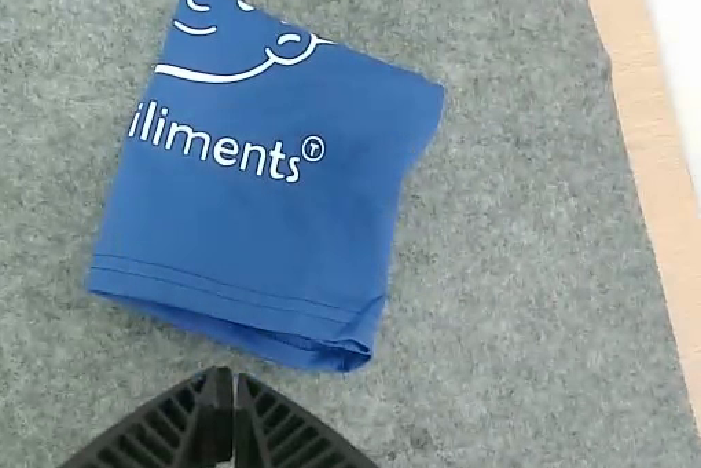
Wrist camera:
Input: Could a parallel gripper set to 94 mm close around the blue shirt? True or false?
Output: False.
